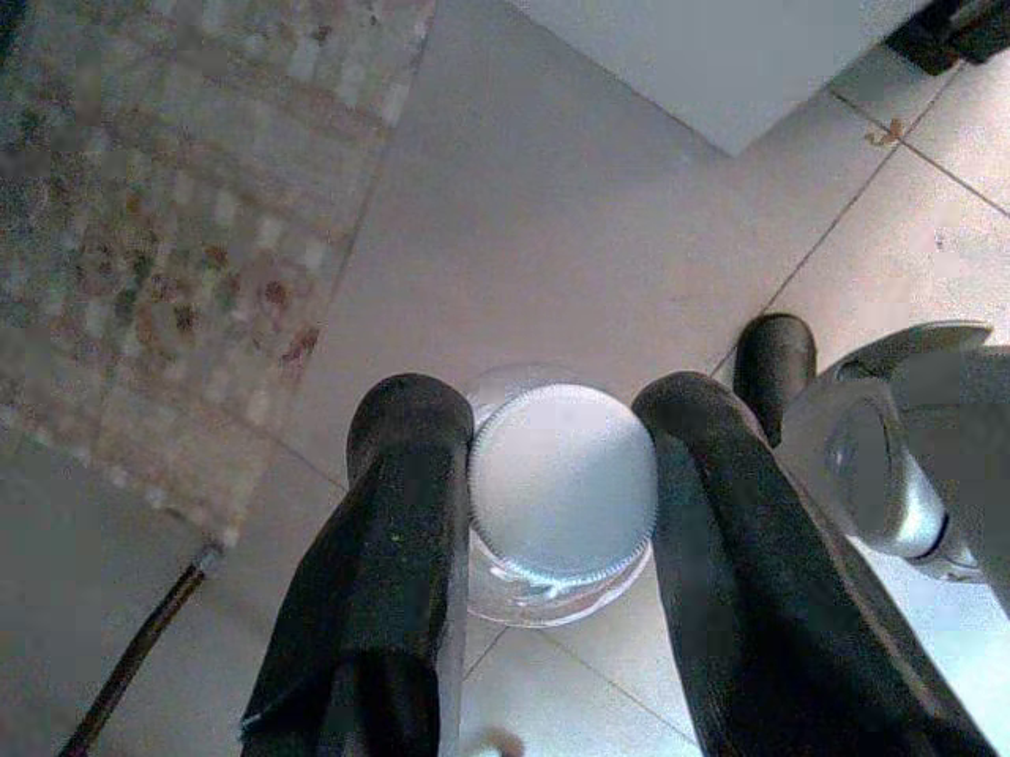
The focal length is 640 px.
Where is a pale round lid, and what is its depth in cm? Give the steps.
Position in the image: (562, 458)
Endpoints: (562, 384), (562, 582)
Size in pixels = 582 - 384 = 198 px
Real size: about 2.8 cm
Depth = focal length * real size / size in pixels = 640 * 2.8 / 198 = 9.1 cm
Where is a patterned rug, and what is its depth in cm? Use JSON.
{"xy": [191, 153], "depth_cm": 67.0}
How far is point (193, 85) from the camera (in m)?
0.66
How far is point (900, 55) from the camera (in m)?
0.52
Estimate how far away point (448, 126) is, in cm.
61.7
